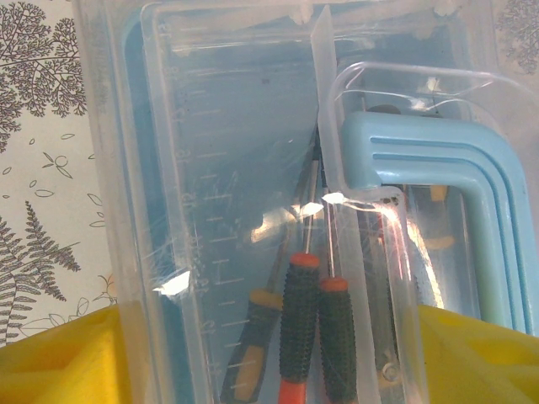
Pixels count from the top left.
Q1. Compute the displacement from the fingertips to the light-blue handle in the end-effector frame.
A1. right: 3.0 centimeters, up: 4.6 centimeters, forward: 1.7 centimeters

